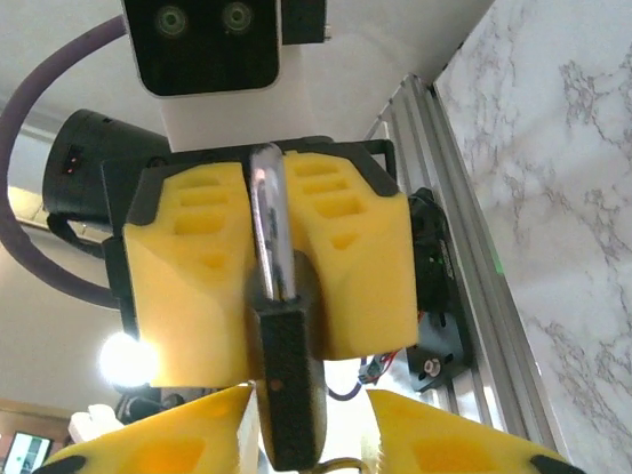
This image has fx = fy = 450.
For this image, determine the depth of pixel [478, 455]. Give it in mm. around 69 millimetres
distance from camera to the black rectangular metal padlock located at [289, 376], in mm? around 66 millimetres
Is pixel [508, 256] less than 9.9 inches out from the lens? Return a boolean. false
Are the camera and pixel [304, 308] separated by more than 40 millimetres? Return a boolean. true
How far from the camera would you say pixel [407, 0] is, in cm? around 53.0 centimetres
